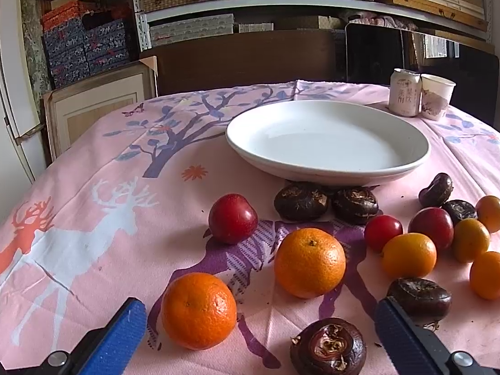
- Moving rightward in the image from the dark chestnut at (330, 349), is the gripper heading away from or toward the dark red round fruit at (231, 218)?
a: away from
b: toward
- a: away from
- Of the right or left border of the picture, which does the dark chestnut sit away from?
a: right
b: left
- b: left
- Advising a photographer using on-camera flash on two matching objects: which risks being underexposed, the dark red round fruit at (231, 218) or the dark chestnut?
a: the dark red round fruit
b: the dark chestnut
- a: the dark red round fruit
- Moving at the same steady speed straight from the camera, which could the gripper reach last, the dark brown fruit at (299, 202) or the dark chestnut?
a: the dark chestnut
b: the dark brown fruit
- b: the dark brown fruit
